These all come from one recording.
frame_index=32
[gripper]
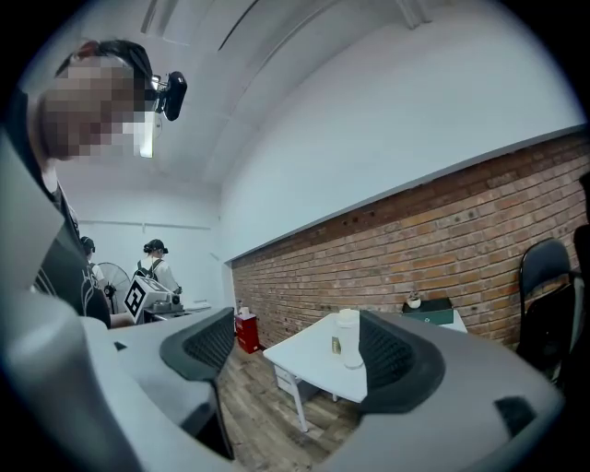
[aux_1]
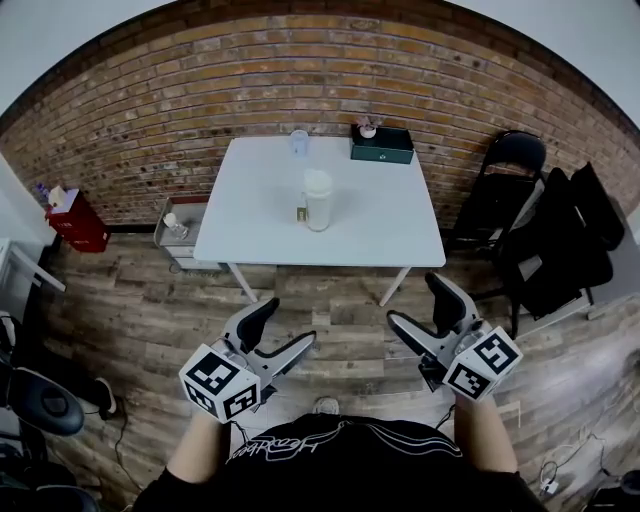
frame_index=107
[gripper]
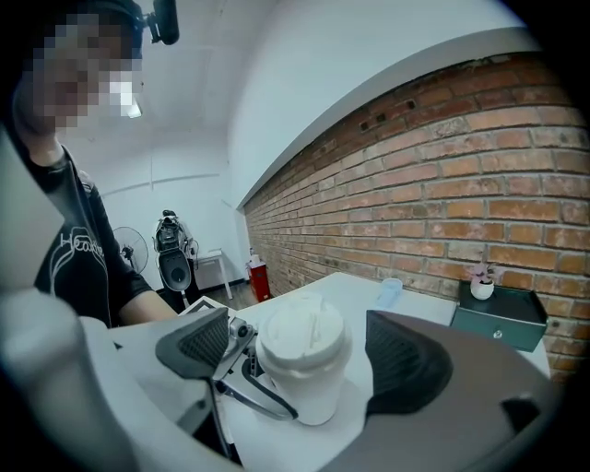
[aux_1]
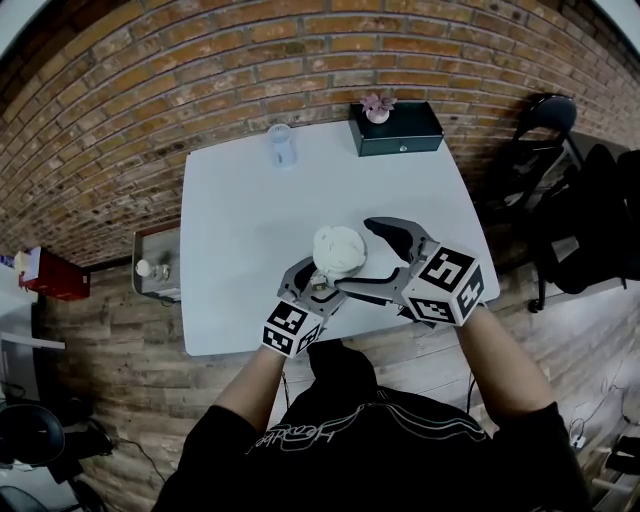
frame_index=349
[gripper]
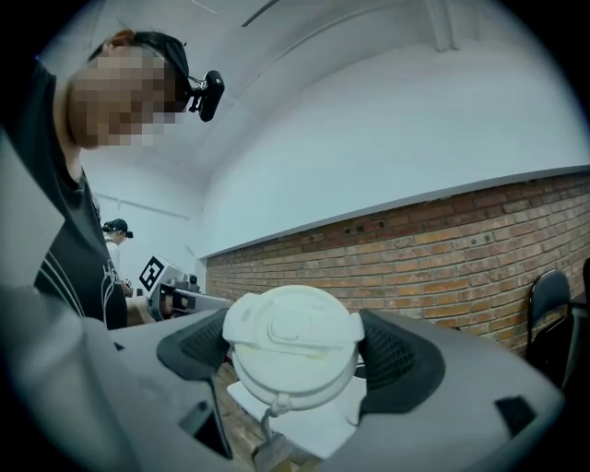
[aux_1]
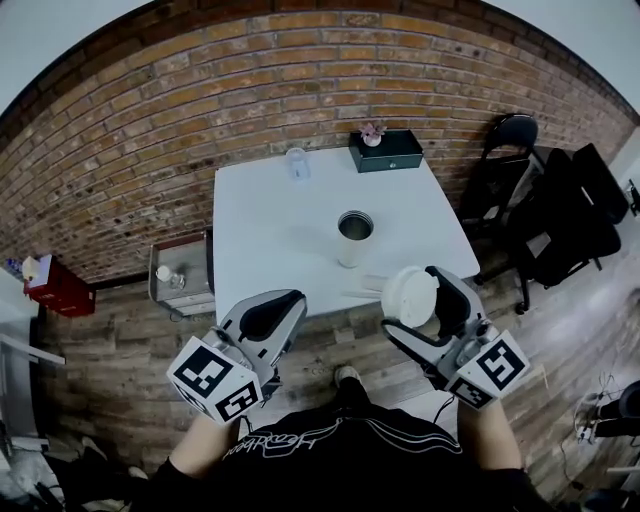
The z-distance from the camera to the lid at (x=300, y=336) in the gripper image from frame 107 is 3.7 inches.
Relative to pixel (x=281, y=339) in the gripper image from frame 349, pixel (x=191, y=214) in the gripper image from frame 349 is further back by 78.2 inches.
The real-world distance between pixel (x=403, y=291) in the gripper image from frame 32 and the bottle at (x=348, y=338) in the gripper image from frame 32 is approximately 19.7 inches.
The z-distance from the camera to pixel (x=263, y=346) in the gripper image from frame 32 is 63.5 inches.
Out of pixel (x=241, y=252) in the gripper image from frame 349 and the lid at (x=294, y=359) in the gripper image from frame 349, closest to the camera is the lid at (x=294, y=359) in the gripper image from frame 349.
